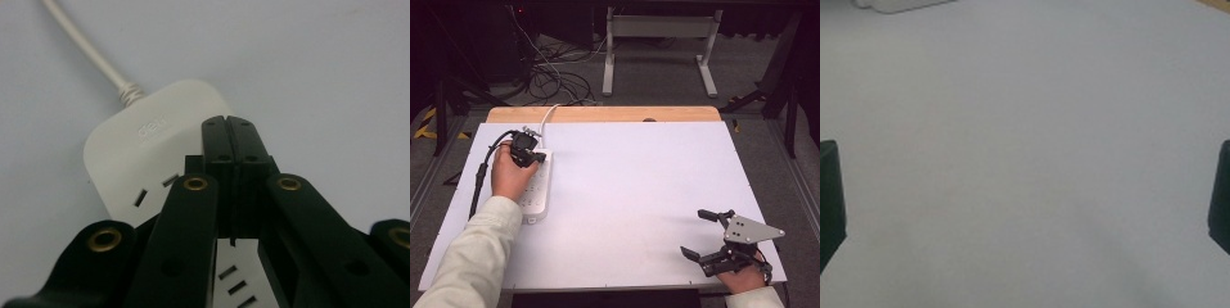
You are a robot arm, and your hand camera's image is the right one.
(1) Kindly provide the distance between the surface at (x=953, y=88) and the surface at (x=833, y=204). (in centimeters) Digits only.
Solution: 22.5
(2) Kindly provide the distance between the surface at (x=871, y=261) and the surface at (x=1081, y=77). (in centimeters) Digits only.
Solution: 21.9
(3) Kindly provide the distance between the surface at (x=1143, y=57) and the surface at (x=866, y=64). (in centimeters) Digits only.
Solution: 24.3
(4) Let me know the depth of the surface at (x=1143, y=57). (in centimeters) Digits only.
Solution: 36.7
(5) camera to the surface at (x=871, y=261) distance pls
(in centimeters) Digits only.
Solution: 18.4
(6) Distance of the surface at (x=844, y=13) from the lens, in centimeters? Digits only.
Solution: 37.1
